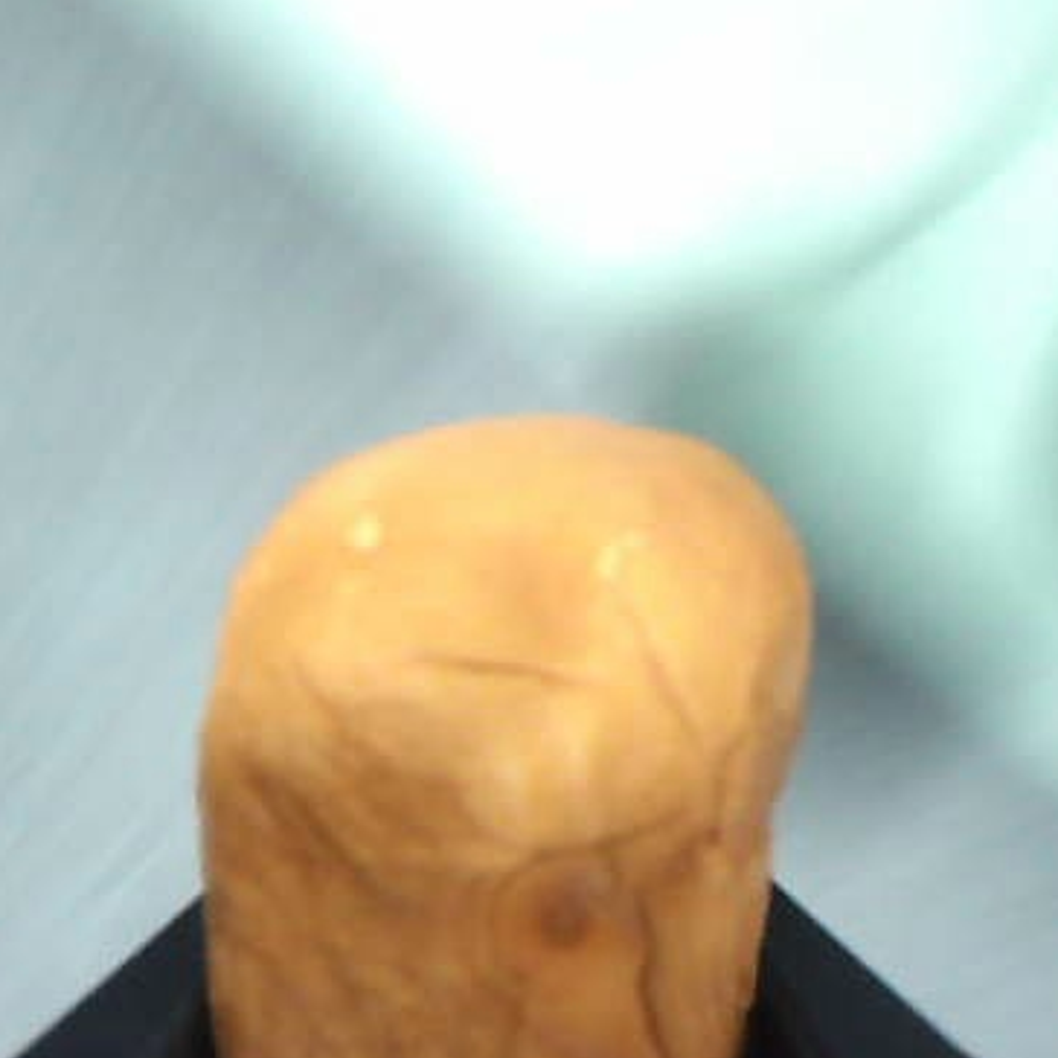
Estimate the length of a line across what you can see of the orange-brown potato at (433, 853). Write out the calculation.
Actual size ≈ 4.0 cm
Edges: (204, 853), (768, 853)
Apparent size = 768 − 204 = 564 px
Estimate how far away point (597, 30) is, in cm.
16.4
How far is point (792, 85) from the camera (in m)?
0.16
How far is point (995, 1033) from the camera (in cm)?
22.5
